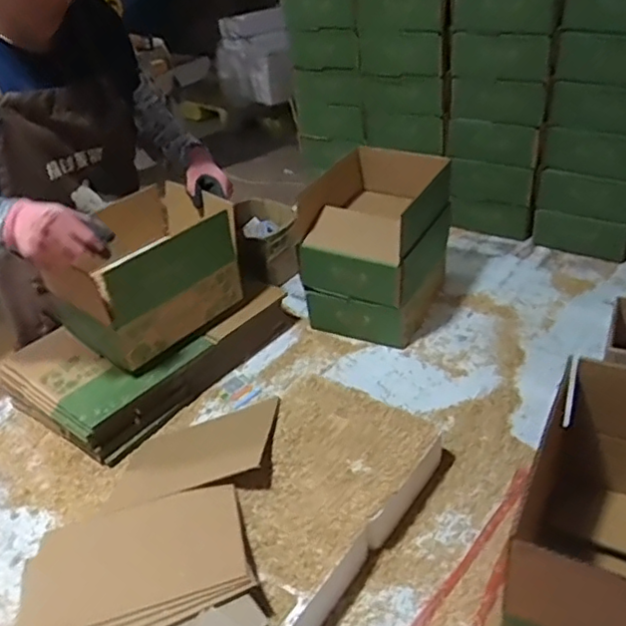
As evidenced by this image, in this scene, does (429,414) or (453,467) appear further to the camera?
(429,414)

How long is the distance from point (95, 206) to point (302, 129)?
69.6 cm

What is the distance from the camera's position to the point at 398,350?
3.604 feet

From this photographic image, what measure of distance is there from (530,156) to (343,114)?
47.7 centimetres

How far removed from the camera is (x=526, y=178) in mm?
1278

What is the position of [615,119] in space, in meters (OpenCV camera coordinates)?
(0.559, -0.358, 1.143)

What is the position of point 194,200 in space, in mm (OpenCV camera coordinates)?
(-210, -199, 1098)

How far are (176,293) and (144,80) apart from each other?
1.459ft

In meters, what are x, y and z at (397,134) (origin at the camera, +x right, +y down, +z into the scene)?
(0.195, -0.415, 1.435)

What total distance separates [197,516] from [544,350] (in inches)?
25.84

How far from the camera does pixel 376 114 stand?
1.439 m

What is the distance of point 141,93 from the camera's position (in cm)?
117.9

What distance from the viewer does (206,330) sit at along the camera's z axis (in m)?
1.059

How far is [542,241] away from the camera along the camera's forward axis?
1.321 meters

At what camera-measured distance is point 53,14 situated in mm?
928

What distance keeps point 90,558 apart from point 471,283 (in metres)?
0.894

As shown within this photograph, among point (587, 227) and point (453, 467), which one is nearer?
point (453, 467)

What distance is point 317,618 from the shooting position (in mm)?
662

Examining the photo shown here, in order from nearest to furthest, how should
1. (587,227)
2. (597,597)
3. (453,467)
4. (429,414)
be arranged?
(597,597), (453,467), (429,414), (587,227)

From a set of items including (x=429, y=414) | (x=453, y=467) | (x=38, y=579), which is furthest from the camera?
(x=429, y=414)

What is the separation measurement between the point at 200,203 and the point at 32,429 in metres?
0.476

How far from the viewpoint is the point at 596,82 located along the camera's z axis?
3.576ft
